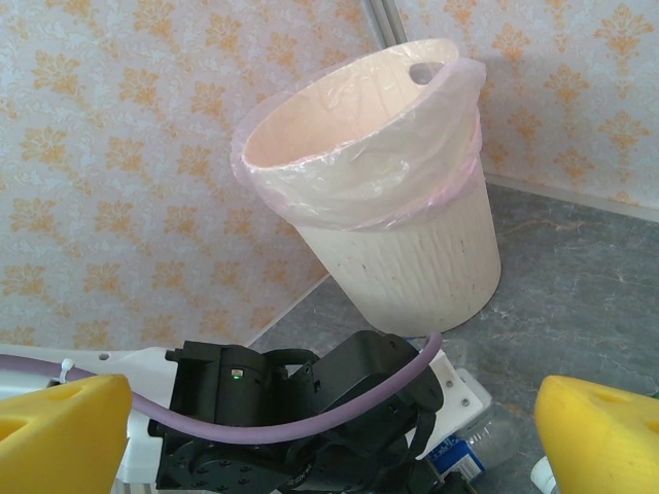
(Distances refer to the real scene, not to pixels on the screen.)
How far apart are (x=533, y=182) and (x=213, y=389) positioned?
0.62 meters

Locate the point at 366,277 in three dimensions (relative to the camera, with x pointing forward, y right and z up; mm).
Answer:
(466, 37, -39)

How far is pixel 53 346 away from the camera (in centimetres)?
59.2

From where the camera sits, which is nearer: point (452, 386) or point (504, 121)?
point (452, 386)

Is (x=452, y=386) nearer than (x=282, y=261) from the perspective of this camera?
Yes

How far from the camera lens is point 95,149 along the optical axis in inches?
21.32

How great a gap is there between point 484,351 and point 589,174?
320mm

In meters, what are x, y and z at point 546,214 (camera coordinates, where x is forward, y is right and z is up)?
(0.595, 0.316, 0.043)

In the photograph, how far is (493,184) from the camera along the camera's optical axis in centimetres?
70.1

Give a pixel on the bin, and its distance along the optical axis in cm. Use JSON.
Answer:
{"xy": [412, 268], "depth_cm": 44.4}

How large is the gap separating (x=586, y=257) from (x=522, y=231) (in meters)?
0.10

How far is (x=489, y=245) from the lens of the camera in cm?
49.8

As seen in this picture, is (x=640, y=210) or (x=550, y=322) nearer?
(x=550, y=322)

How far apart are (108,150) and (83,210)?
0.297ft

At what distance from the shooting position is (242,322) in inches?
29.36

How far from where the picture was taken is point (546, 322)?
469 mm

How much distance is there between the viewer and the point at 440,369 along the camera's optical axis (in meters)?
0.33

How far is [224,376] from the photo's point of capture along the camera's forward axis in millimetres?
248
